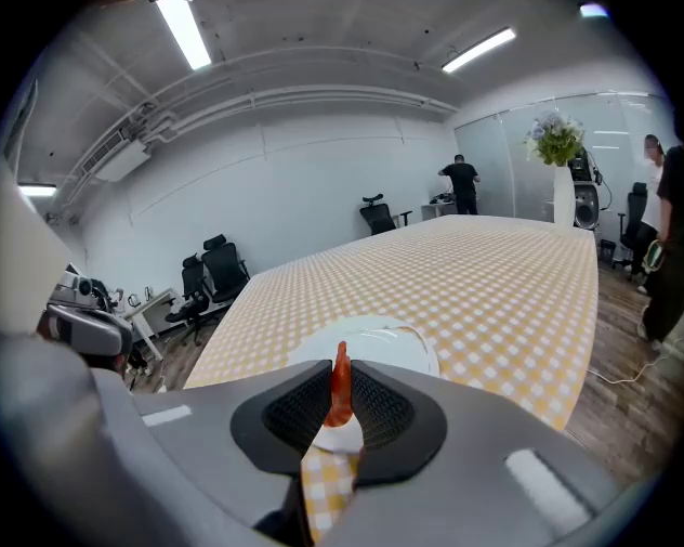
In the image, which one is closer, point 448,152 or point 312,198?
point 312,198

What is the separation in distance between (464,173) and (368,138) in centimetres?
169.4

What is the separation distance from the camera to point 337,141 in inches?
86.28

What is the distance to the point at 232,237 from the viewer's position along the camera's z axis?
2.139 metres

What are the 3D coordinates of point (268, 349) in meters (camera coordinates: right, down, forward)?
(-0.105, 0.109, 0.212)

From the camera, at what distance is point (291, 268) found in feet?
2.030

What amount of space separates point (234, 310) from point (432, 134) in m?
4.323

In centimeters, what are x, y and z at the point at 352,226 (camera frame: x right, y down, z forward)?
(16.8, -76.4, 262.0)

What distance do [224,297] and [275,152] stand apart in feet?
7.006

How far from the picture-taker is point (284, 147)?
2.012 meters

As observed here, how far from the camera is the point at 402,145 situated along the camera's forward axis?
2.481 metres

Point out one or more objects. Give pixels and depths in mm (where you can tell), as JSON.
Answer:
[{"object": "shrimp", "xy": [340, 367]}, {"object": "plate", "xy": [378, 337], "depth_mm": 179}]

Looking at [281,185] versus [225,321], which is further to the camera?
[281,185]

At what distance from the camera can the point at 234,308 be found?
1.280 feet

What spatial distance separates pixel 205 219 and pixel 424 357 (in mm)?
2904

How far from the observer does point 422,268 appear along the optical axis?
13.00 inches

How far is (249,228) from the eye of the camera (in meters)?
2.181

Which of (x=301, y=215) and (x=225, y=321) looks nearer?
(x=225, y=321)
